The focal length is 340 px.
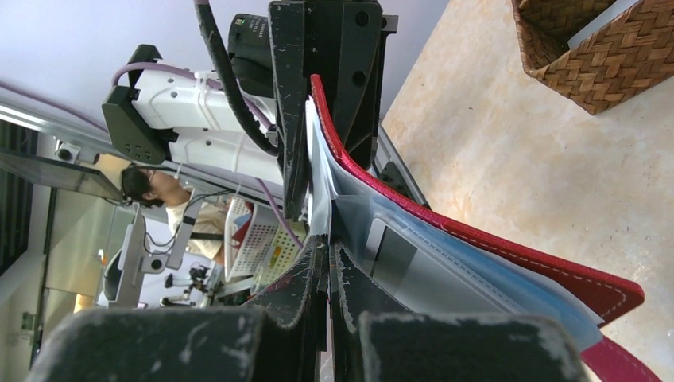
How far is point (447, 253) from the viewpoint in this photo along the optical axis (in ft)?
0.388

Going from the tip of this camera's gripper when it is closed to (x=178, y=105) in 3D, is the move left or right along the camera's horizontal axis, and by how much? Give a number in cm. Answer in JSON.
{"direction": "left", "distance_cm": 16.4}

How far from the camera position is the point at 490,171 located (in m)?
0.391

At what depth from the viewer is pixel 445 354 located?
31 millimetres

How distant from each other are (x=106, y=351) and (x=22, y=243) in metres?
5.235

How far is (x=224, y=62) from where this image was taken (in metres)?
0.200

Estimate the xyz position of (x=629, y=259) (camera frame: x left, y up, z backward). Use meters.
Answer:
(-0.204, -0.046, -0.237)

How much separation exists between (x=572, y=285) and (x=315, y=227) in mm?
97

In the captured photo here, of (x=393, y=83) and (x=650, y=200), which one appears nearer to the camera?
(x=650, y=200)

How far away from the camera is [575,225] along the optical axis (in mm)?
279

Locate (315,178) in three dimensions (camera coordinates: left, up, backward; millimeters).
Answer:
(10, 7, -156)

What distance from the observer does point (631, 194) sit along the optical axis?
0.817ft

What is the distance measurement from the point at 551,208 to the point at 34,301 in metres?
5.488

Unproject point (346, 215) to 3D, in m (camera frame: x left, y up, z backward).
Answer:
(-0.004, -0.009, -0.135)

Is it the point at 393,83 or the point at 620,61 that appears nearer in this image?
the point at 620,61

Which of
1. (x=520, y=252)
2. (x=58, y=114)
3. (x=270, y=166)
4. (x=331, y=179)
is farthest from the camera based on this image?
(x=58, y=114)

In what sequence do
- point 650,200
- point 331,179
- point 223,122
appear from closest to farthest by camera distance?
point 331,179
point 650,200
point 223,122

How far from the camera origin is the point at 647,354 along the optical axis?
0.212 meters

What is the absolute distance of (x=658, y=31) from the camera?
222mm

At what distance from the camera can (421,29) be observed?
27.16 inches

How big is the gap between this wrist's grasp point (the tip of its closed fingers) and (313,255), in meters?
0.036

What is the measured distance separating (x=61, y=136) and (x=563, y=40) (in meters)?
0.890

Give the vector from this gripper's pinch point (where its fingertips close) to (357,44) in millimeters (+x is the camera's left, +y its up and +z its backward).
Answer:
(-15, 104, -44)

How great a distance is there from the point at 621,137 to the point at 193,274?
153.95 inches

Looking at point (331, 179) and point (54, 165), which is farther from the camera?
point (54, 165)

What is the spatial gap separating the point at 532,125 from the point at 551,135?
2.9cm

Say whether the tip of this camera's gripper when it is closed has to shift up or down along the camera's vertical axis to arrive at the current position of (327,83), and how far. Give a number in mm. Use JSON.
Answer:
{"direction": "up", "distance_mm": 87}
